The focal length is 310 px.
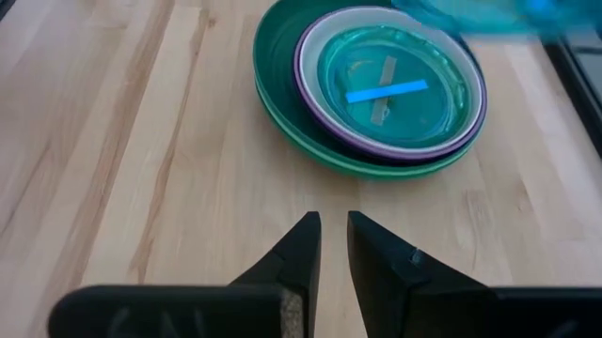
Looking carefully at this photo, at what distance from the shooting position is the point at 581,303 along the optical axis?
0.113 feet

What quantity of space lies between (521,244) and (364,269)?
0.974 ft

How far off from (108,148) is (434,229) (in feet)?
1.075

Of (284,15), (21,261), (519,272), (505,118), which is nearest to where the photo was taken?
(21,261)

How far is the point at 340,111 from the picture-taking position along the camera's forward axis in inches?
11.02

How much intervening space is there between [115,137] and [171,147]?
57 mm

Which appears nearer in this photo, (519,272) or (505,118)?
(519,272)

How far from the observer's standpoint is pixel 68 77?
332mm

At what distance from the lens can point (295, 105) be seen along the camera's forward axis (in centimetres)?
28.4

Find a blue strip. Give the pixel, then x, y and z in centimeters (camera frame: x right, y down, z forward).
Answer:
[386,90], at (8.5, -8.3, 31.0)

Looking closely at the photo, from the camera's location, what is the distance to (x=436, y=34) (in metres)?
0.333

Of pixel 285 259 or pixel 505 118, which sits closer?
pixel 285 259

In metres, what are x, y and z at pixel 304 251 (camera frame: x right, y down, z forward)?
(0.000, 0.019, 0.073)

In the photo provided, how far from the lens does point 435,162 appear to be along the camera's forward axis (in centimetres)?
27.3

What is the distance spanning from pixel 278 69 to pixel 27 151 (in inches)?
9.88

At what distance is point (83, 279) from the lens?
24.0cm

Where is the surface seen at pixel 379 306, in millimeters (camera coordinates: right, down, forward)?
(19, 33, 73)

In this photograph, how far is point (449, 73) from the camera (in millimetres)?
320
